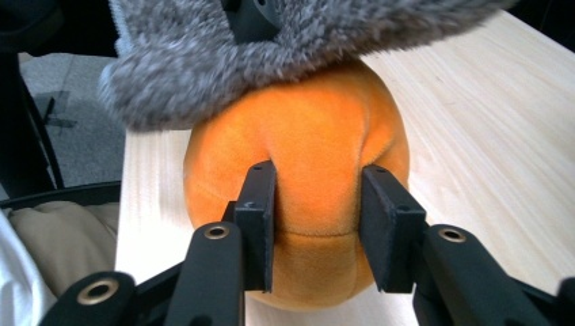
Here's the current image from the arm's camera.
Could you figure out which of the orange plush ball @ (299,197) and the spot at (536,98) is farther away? the spot at (536,98)
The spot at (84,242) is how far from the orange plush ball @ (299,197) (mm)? 260 mm
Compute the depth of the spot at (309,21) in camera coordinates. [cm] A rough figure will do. 10 cm
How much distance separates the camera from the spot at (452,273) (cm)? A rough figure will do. 6 cm
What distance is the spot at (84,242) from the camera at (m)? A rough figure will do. 0.26 m
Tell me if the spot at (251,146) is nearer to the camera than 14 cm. yes
